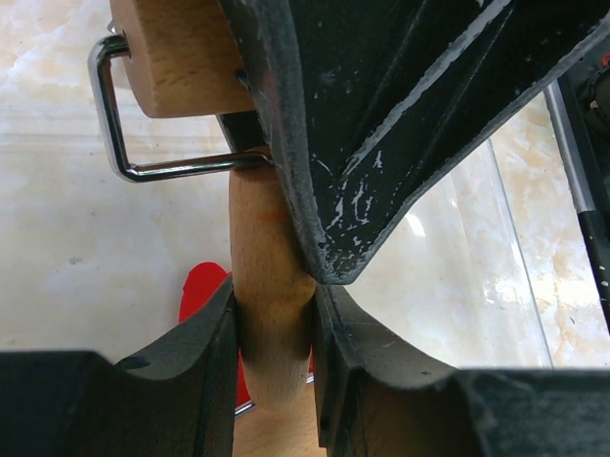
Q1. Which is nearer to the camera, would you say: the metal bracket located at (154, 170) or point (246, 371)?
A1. The metal bracket located at (154, 170)

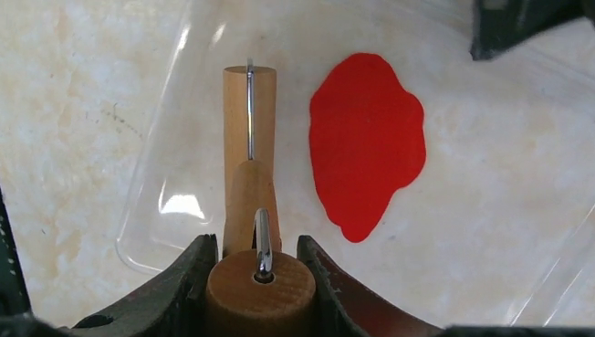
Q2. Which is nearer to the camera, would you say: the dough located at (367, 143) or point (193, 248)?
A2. Point (193, 248)

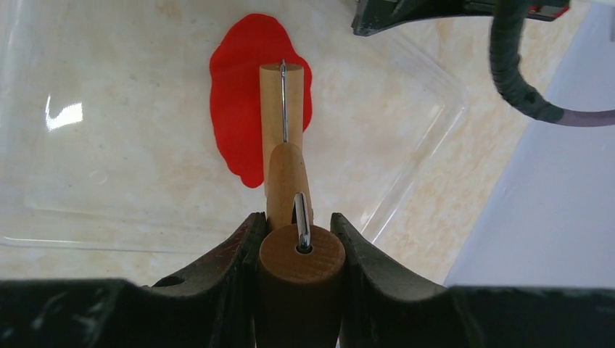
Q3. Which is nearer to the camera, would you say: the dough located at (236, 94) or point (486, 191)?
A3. The dough located at (236, 94)

